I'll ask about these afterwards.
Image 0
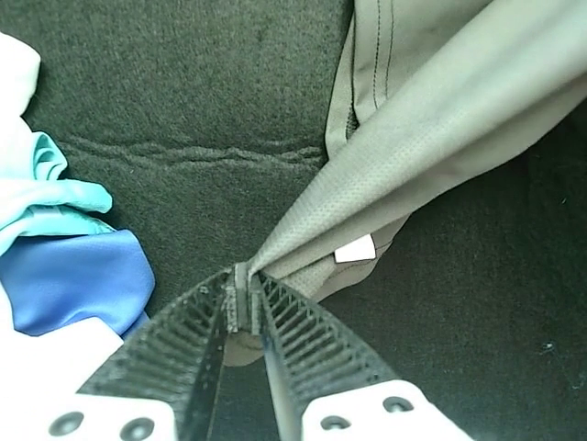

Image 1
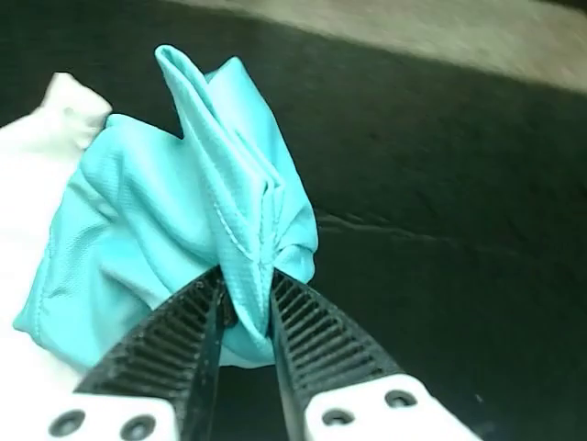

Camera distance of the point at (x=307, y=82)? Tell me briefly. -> That's 28.4 cm.
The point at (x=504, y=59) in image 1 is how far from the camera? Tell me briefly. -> Close to 27.7 cm.
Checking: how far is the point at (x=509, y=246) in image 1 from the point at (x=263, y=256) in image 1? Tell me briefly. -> Looks like 21.3 cm.
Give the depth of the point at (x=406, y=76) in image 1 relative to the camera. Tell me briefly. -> The camera is 28.1 cm from the point at (x=406, y=76) in image 1.
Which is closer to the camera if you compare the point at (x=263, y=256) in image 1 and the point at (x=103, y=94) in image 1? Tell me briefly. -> The point at (x=263, y=256) in image 1, by the look of it.
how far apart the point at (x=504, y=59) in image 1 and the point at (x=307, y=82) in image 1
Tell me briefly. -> ~13.1 cm
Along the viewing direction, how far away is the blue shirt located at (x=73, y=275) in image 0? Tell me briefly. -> 20.1 cm.
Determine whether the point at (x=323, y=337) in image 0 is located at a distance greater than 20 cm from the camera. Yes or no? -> no
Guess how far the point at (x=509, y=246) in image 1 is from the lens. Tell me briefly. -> I'd estimate 27.7 cm.
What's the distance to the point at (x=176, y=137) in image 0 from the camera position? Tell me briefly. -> The point at (x=176, y=137) in image 0 sits about 22.5 cm away.
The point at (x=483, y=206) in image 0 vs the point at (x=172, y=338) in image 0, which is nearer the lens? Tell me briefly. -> The point at (x=172, y=338) in image 0 is closest.
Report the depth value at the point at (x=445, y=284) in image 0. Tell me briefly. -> It's 22.9 cm away.
